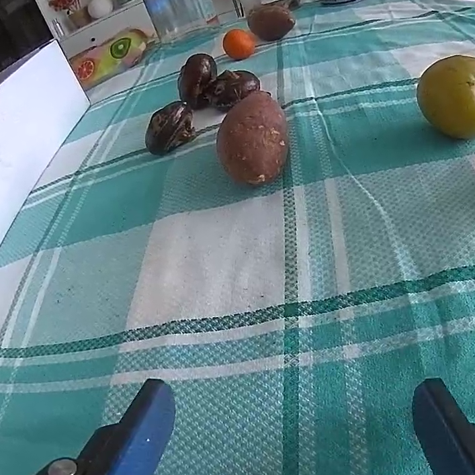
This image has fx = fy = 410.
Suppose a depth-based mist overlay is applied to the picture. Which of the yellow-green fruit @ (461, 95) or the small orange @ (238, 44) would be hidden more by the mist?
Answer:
the small orange
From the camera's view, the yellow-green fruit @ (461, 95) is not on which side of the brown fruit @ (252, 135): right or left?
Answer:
left
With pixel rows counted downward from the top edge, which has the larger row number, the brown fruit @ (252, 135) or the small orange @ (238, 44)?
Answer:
the brown fruit
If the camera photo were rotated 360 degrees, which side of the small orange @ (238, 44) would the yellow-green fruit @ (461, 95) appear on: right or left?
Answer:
right
